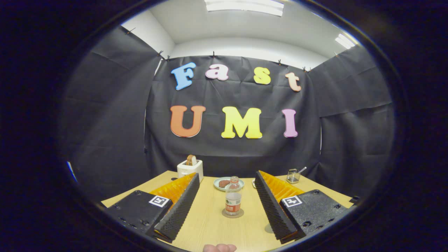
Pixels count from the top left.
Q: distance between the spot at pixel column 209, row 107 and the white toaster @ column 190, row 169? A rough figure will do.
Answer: 606 millimetres.
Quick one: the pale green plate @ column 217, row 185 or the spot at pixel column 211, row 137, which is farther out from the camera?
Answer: The spot at pixel column 211, row 137.
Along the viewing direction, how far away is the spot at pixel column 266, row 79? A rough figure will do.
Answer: 1013 millimetres.
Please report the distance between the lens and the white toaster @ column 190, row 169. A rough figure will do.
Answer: 588 millimetres.
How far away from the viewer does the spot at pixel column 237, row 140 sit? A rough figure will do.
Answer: 922 millimetres.
